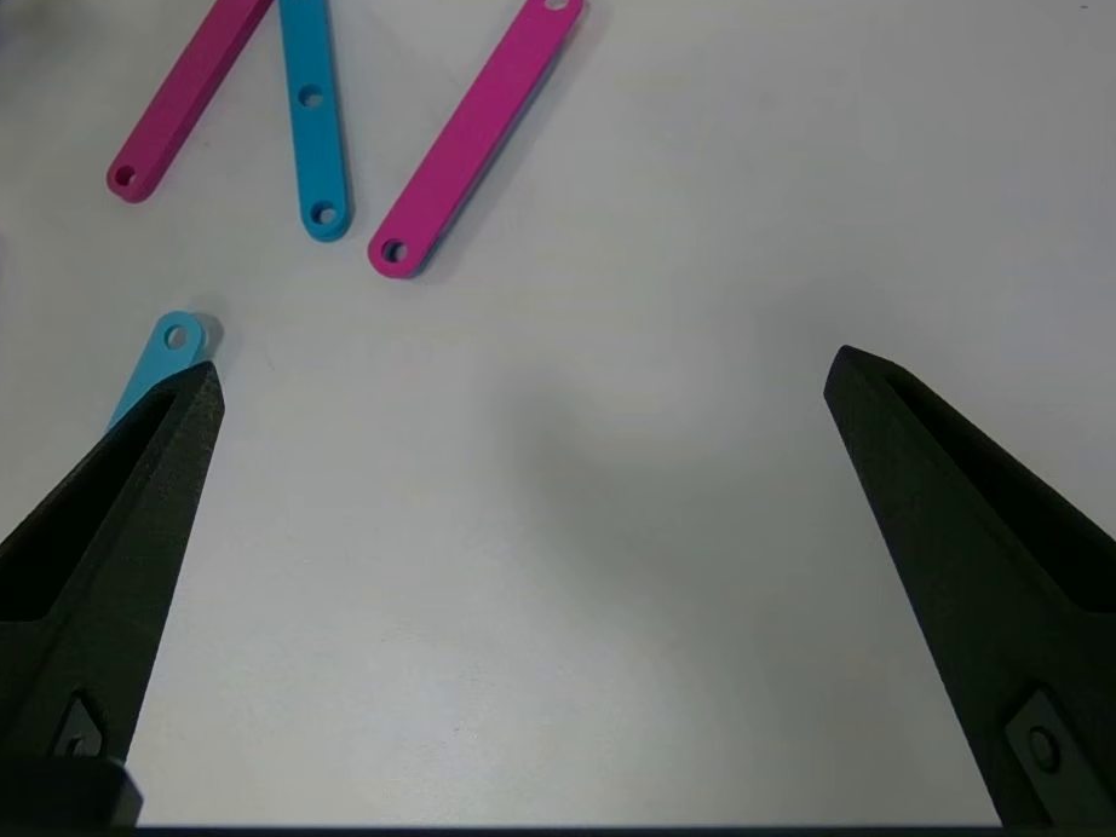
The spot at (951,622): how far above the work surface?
16.4 cm

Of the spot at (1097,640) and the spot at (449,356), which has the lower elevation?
the spot at (449,356)

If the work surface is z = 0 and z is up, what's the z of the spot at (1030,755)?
17.4 cm

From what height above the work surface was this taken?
26.6 cm

